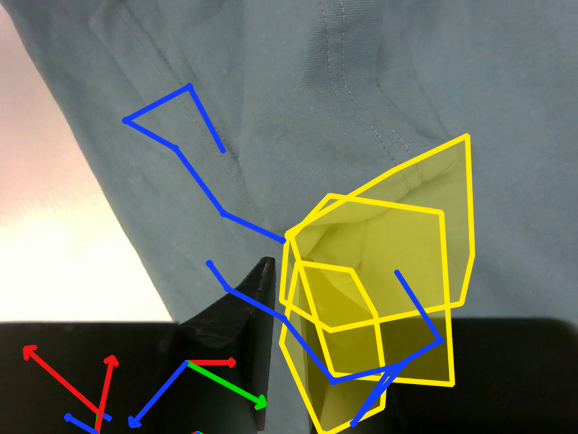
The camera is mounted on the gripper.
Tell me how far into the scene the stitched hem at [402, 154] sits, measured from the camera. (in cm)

approximately 14.2 centimeters

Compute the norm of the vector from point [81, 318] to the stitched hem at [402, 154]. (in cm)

approximately 21.0 centimeters

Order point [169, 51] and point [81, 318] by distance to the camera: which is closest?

point [169, 51]

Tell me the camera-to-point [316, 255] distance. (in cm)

approximately 17.2 centimeters

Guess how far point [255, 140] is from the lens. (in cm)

approximately 15.3 centimeters

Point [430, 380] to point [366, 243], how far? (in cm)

approximately 13.5 centimeters

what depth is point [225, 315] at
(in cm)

approximately 8.5 centimeters

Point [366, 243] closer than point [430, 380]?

nope

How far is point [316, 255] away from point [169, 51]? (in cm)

approximately 13.3 centimeters

